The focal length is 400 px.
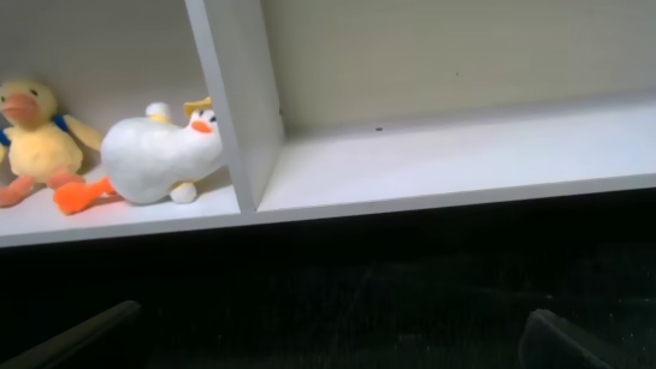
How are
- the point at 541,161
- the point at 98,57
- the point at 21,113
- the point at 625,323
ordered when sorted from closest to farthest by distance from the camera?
1. the point at 625,323
2. the point at 541,161
3. the point at 21,113
4. the point at 98,57

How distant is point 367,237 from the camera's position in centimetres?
41.7

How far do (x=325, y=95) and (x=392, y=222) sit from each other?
17.1cm

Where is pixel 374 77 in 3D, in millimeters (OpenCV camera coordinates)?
(55, -125, 461)

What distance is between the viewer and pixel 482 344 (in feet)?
0.96

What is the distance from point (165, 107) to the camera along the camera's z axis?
1.170 feet

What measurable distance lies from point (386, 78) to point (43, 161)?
375 mm

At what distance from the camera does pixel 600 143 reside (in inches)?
14.36

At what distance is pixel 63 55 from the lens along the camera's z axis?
433 mm

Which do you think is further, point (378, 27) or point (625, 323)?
point (378, 27)

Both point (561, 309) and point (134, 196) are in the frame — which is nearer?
point (561, 309)

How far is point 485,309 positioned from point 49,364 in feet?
1.04

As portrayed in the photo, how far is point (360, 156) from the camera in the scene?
40.0 cm

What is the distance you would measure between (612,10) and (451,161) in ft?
0.87

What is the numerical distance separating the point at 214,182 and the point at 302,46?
0.618ft

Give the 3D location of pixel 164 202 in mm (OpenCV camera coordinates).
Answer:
(-143, 16, 346)

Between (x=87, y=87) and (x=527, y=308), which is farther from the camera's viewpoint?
(x=87, y=87)

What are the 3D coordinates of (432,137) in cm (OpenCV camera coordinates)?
(11.2, -5.0, 42.1)

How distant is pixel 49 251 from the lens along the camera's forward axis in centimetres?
49.2

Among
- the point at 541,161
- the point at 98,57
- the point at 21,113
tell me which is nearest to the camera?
the point at 541,161

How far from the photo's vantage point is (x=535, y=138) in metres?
0.39

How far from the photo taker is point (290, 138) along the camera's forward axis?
46.6cm

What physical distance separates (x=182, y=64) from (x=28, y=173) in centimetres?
19.1
